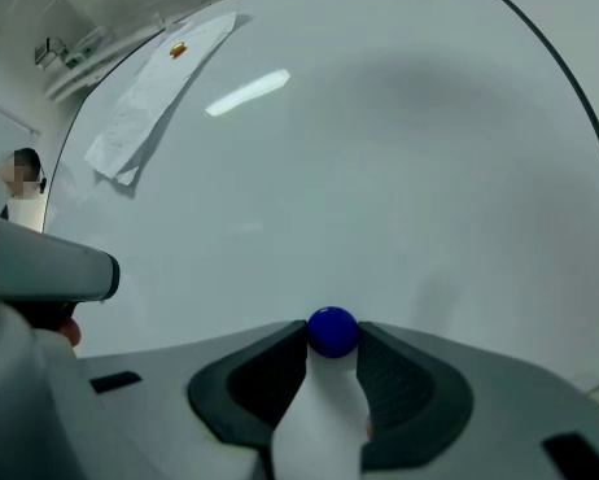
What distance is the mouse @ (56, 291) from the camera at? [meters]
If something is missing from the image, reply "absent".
absent

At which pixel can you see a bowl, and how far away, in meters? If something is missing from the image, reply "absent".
absent

